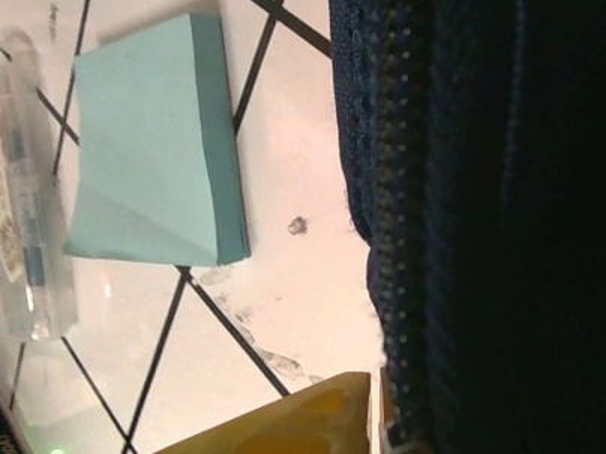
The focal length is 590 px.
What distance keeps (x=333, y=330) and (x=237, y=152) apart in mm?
62

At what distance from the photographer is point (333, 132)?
0.156 metres

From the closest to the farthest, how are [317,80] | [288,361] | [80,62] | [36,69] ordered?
1. [317,80]
2. [288,361]
3. [80,62]
4. [36,69]

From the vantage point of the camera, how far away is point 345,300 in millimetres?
162

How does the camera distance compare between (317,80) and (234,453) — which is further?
(317,80)

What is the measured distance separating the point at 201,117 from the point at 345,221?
0.184ft

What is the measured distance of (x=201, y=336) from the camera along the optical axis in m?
0.216

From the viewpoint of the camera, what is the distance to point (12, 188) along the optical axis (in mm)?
274

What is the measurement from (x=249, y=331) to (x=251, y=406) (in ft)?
0.086

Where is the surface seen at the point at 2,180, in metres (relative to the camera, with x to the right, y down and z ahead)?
(-0.134, -0.021, 0.277)

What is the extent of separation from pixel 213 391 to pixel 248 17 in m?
0.128

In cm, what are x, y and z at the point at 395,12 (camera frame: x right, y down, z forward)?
(1.0, -2.4, 6.5)

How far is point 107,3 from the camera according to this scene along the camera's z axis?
0.224 m

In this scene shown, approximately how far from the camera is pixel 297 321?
17.8 centimetres

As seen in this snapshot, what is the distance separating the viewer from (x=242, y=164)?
0.184 m

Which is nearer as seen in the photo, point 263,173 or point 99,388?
point 263,173

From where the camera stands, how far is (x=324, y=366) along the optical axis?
17.3 cm
